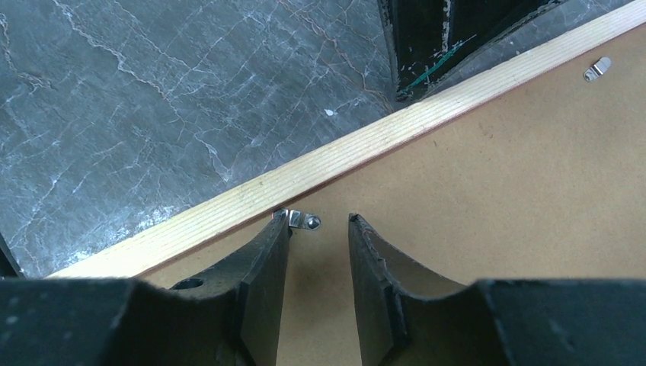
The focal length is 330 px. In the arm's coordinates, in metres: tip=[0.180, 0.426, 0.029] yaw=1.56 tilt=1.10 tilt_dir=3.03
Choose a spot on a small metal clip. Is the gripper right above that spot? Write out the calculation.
Small metal clip: pixel (599, 68)
Going straight down, the gripper lands at: (314, 222)
Error right in the picture ≈ 0.179 m
Error up in the picture ≈ 0.099 m
Picture right, in the arm's axes = (cos(yaw), sin(yaw)) = (cos(1.56), sin(1.56)) = (0.011, 1.000)
Picture up, in the arm's axes = (-sin(yaw), cos(yaw)) = (-1.000, 0.011)
Move = error right × picture right + error up × picture up = 0.179 × (0.011, 1.000) + 0.099 × (-1.000, 0.011) = (-0.097, 0.180) m
Goal = tip + move = (0.180, 0.426) + (-0.097, 0.180) = (0.083, 0.606) m
Length of the move = √((-0.097)² + 0.180²) = 0.204 m
Lined up (within 0.02 m)? 0.204 ≥ 0.02, so no
